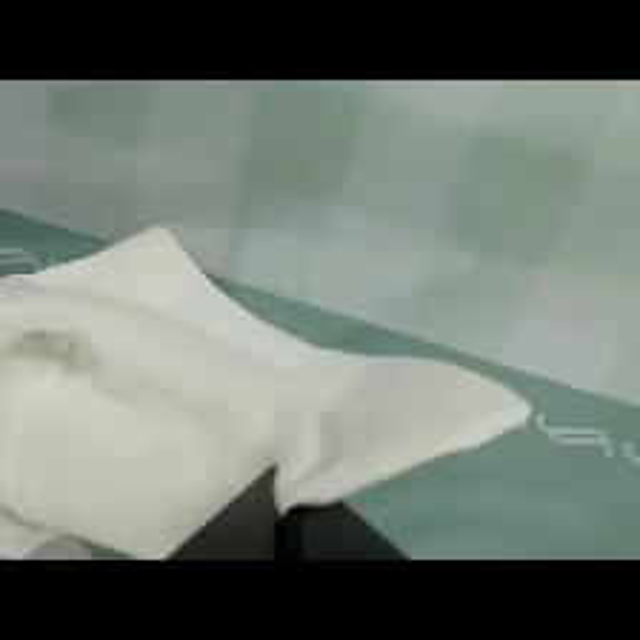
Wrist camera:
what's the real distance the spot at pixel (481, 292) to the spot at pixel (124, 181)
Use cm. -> around 14.7 cm
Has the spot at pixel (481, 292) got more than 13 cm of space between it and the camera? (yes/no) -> yes
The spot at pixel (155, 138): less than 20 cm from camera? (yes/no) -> no
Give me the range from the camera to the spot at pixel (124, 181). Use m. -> around 0.262 m
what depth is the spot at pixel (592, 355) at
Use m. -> around 0.253 m
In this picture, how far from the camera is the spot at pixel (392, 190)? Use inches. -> around 9.6 in
